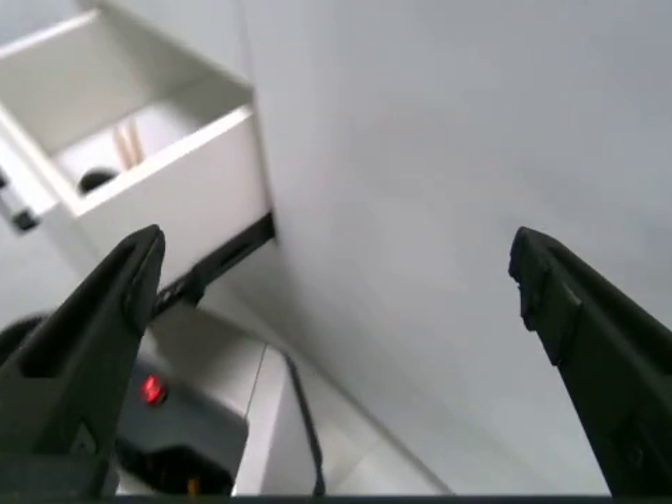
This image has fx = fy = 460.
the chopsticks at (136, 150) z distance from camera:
58.9 cm
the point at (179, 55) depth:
65.1 cm
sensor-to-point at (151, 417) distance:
51.5 cm
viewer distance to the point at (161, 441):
50.2 cm
